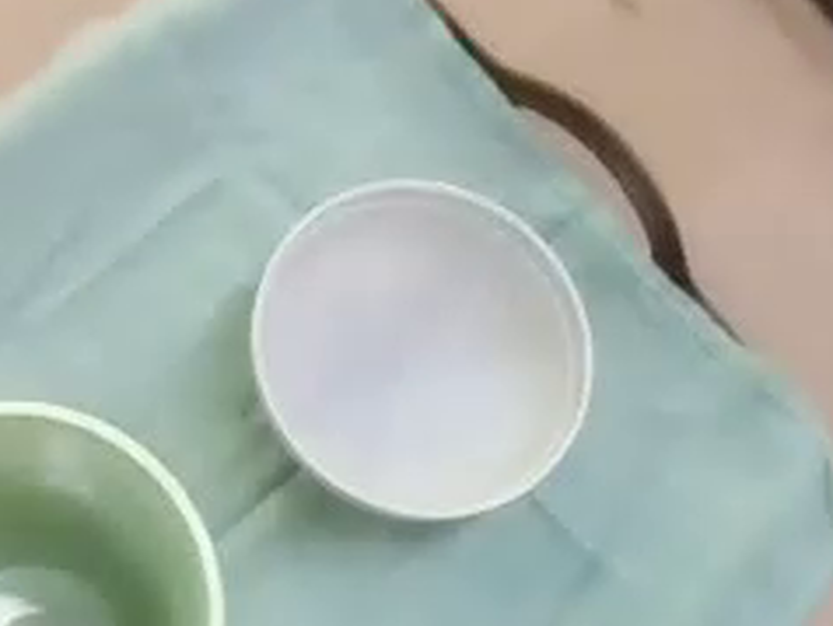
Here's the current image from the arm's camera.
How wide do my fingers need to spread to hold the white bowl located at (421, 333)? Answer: That'd be about 11.2 cm.
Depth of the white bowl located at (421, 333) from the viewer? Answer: Approximately 44.7 cm.
